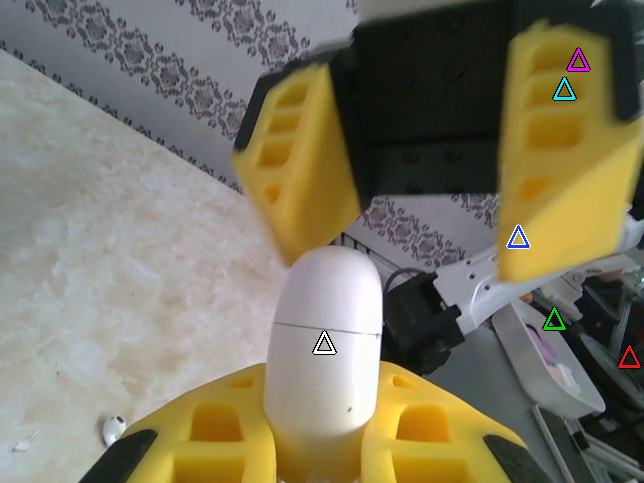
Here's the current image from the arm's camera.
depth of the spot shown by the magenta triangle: 0.090 metres
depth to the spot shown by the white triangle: 0.065 metres
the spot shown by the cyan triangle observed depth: 0.088 metres
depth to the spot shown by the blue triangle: 0.075 metres
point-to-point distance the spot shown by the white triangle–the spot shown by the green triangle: 1.456 metres
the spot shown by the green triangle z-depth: 1.276 metres
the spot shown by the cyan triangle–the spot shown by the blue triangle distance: 0.040 metres
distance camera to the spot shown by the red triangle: 3.175 metres
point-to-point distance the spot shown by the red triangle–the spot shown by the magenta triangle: 4.076 metres
